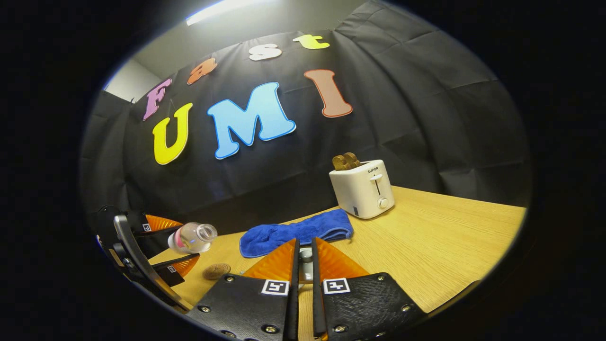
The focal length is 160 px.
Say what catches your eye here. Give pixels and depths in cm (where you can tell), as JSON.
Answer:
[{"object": "teapot lid", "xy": [306, 255]}, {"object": "coaster", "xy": [217, 271], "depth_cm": 25.4}]

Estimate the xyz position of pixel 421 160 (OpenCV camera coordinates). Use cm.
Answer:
(50.5, -7.1, 50.3)

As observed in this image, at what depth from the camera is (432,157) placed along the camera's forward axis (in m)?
0.456

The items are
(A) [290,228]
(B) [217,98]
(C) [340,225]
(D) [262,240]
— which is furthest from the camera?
(B) [217,98]

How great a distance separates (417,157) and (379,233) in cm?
46.5

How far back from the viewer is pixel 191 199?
56.0 cm

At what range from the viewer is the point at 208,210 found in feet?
1.866

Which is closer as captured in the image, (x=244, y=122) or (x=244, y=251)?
(x=244, y=251)

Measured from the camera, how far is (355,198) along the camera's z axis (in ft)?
1.250

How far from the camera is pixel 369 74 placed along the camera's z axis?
0.589 metres

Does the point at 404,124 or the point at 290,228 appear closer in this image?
the point at 290,228

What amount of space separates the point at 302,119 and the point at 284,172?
0.268 metres

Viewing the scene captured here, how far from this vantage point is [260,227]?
1.449 ft

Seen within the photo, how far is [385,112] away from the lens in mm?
593

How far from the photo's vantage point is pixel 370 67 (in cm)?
57.0

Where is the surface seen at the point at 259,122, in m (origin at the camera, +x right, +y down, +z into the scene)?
(-0.185, -0.254, 0.593)

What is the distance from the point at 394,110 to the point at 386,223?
1.887 ft

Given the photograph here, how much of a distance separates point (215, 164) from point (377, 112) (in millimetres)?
799
